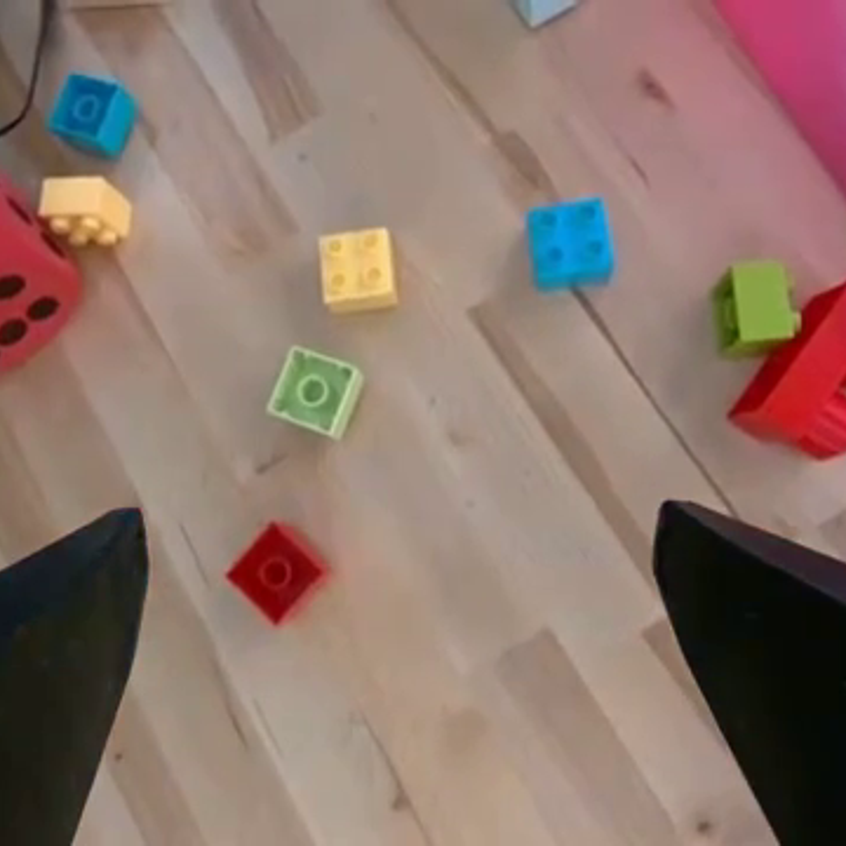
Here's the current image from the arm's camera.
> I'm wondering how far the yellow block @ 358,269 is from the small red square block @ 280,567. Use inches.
Just about 5 in.
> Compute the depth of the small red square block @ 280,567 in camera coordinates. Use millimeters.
Depth: 328 mm.
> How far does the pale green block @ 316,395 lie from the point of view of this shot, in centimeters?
Around 34 cm.
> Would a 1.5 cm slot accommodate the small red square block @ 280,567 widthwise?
no
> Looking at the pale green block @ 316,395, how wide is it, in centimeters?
Somewhere near 4 cm.
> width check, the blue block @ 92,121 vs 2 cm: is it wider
yes
